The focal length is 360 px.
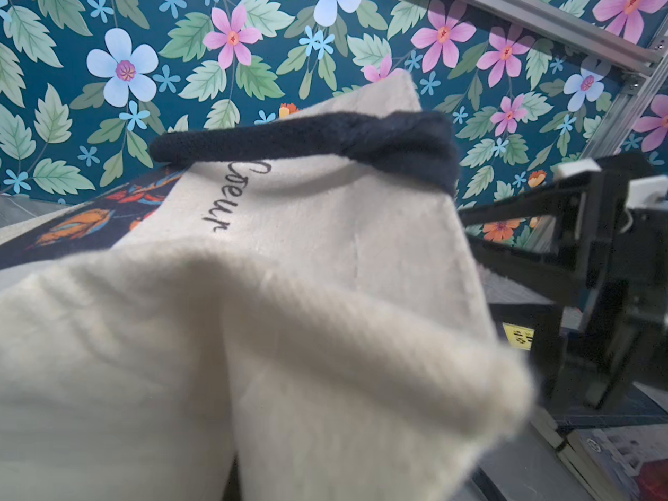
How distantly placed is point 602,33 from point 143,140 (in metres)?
0.709

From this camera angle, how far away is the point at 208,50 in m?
0.442

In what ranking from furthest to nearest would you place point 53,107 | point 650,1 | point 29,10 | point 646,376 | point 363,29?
1. point 650,1
2. point 363,29
3. point 53,107
4. point 29,10
5. point 646,376

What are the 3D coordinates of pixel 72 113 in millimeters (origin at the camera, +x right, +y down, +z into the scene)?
(-349, -172, 414)

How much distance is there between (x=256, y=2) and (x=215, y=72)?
9.9cm

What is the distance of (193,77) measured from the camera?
0.451 meters

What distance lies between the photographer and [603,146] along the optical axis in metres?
0.726

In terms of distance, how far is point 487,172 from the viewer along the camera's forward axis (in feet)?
2.299

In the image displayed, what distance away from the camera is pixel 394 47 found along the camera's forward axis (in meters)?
0.533

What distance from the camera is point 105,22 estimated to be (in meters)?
0.384

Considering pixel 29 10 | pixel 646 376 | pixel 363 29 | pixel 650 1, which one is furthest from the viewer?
pixel 650 1

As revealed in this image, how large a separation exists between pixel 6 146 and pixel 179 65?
254 mm

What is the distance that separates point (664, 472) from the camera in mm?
420

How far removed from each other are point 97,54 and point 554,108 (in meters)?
0.734

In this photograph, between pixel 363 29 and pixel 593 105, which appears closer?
pixel 363 29

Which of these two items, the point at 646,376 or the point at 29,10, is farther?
the point at 29,10

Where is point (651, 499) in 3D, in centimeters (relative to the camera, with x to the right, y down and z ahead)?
(27.8, 20.6, 38.4)

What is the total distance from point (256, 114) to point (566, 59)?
0.517 meters

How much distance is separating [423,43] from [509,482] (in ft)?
1.701

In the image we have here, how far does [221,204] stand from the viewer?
11.4cm

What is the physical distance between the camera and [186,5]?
1.340 ft

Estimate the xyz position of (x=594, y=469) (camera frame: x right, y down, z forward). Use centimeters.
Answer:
(23.9, 19.1, 39.3)
